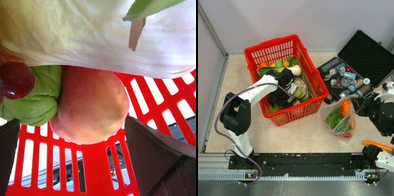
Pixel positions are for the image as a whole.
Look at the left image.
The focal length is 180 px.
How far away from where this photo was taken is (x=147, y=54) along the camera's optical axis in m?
0.093

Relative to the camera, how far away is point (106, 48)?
8.7cm

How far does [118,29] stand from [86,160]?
0.155 m

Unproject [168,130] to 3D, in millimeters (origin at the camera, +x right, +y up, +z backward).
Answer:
(56, -26, -152)

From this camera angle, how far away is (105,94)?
147mm

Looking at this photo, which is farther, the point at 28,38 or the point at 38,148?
the point at 38,148

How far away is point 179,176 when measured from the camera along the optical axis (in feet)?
0.255

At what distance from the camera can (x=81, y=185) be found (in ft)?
1.207

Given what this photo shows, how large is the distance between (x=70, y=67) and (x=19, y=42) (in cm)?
8.1

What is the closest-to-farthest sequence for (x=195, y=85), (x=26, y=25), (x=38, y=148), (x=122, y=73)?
(x=26, y=25) < (x=195, y=85) < (x=38, y=148) < (x=122, y=73)

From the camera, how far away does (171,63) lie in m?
0.101

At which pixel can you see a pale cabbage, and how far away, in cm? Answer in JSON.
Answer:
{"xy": [93, 36], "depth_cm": 8.0}

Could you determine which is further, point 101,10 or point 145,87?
point 145,87

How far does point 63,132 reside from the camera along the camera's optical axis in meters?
0.158

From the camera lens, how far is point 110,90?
15.1 cm

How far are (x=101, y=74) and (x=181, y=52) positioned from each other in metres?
0.071

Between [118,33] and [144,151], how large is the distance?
0.231ft

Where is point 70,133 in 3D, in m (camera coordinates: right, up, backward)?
(-0.024, -0.031, -0.152)
